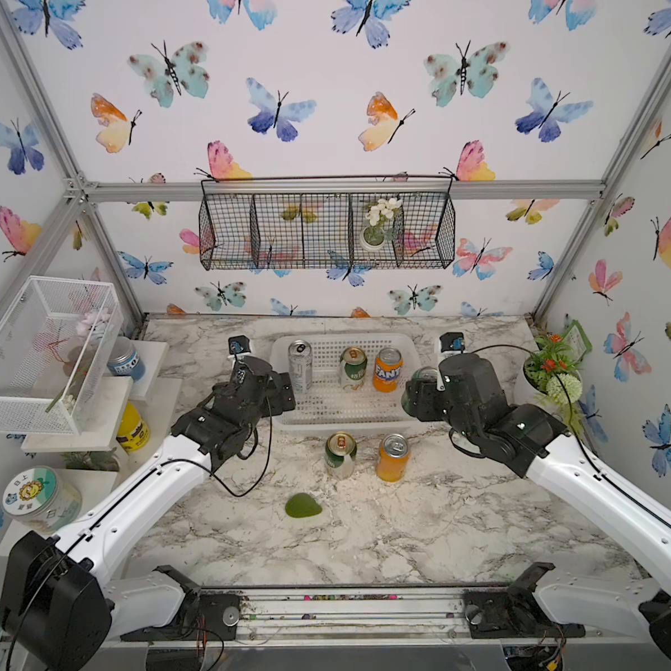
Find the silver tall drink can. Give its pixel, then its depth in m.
(300, 351), 0.959 m
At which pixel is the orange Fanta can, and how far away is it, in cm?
(387, 374), 99.2 cm
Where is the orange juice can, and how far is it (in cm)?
(393, 449), 84.4 cm
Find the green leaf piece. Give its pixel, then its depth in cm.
(298, 506), 86.9 cm
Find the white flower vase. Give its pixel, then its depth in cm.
(373, 234), 97.2 cm
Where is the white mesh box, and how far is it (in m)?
(58, 336), 0.925 m
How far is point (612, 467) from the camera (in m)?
0.98
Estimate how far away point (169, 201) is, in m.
1.00
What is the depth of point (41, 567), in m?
0.44
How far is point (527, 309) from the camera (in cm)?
123.7
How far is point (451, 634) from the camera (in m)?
0.74
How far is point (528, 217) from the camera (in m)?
1.03
